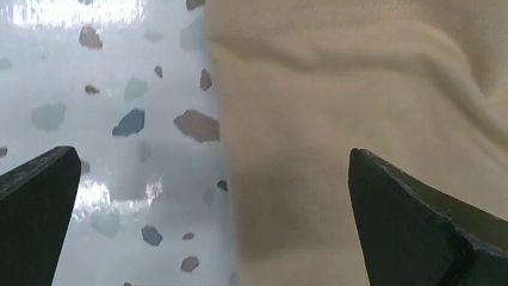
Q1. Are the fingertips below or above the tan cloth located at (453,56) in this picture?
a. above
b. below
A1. b

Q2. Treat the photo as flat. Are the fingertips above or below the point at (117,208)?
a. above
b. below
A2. a

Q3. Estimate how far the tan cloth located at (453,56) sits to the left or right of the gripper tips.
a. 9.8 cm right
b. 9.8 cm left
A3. a

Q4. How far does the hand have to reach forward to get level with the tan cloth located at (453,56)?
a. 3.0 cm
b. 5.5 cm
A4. b

